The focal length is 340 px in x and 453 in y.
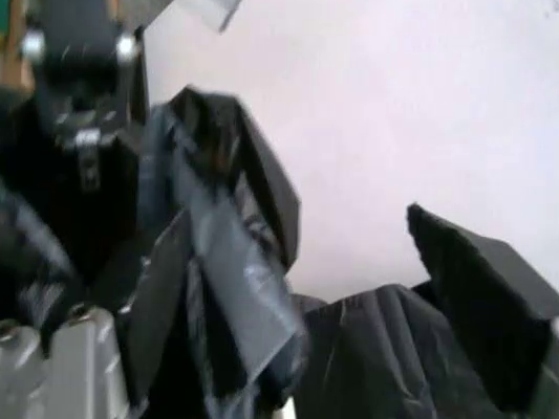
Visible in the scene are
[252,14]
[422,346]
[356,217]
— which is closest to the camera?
[422,346]

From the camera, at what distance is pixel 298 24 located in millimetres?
629

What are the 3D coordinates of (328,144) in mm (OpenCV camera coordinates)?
(77, -78, 547)

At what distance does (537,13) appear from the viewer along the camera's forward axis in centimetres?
46.8

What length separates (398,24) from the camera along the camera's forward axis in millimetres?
549

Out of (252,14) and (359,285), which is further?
(252,14)

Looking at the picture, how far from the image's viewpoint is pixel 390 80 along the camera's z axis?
53.0 cm

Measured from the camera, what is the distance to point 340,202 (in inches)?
20.29

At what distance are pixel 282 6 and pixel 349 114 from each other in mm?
235

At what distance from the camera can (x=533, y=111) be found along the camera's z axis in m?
0.440

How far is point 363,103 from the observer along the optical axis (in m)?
0.540

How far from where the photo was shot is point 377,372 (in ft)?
1.175

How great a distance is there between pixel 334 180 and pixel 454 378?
0.263 metres

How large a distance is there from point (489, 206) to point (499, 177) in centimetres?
3.2

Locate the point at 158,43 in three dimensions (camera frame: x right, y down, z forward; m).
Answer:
(-0.281, -0.289, 0.782)

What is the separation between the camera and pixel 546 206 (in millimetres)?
410

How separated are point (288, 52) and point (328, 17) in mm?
82

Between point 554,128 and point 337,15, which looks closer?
point 554,128

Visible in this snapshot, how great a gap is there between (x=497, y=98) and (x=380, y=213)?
0.187 metres

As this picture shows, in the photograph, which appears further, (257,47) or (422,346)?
(257,47)

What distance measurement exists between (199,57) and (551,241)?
25.10 inches

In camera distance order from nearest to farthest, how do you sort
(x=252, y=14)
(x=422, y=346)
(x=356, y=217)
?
(x=422, y=346) < (x=356, y=217) < (x=252, y=14)

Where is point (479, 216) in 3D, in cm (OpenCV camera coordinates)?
(25.2, 0.7, 43.6)
